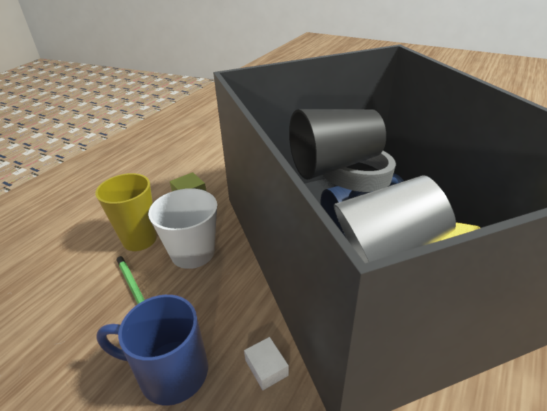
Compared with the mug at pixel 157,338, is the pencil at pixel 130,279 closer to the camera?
no
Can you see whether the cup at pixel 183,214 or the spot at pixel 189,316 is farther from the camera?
the cup at pixel 183,214
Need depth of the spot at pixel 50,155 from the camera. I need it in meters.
2.322 m
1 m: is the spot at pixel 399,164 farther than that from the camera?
no
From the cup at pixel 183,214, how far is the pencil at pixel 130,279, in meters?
0.116 m
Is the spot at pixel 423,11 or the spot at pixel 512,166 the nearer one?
the spot at pixel 512,166
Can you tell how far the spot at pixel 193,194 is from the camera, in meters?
0.558 m
